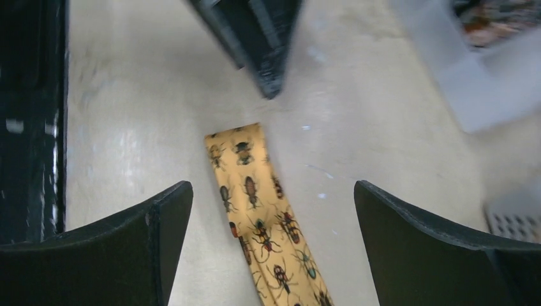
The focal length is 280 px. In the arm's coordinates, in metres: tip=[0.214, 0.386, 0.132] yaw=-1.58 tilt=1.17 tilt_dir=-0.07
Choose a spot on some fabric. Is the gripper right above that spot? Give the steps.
Fabric: at (288, 280)
Going straight down, the gripper lands at: (261, 200)
Error right in the picture: about 0.028 m
Error up in the picture: about -0.065 m
Picture right, in the arm's axes = (cos(yaw), sin(yaw)) = (cos(-1.58), sin(-1.58)) = (-0.009, -1.000)
Picture up, in the arm's axes = (-sin(yaw), cos(yaw)) = (1.000, -0.009)
Move = error right * picture right + error up * picture up = 0.028 * (-0.009, -1.000) + (-0.065) * (1.000, -0.009) = (-0.065, -0.027) m
New position = tip + move = (0.214, 0.386) + (-0.065, -0.027) = (0.149, 0.359) m
Distance to move = sqrt((-0.065)^2 + (-0.027)^2) = 0.070 m
Lined up (within 0.02 m)? 0.070 >= 0.02, so no
